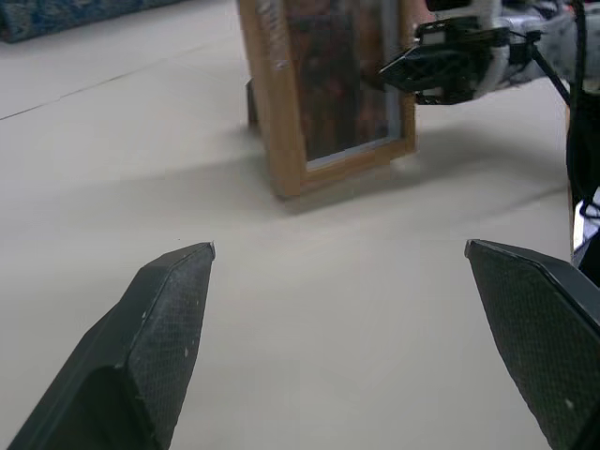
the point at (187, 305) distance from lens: 8.0 centimeters
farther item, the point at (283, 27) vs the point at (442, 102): The point at (442, 102)
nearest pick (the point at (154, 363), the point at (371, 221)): The point at (154, 363)
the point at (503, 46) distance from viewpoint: 24.1 centimeters
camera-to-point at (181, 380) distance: 7.5 centimeters
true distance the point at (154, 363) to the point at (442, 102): 25.7 centimeters
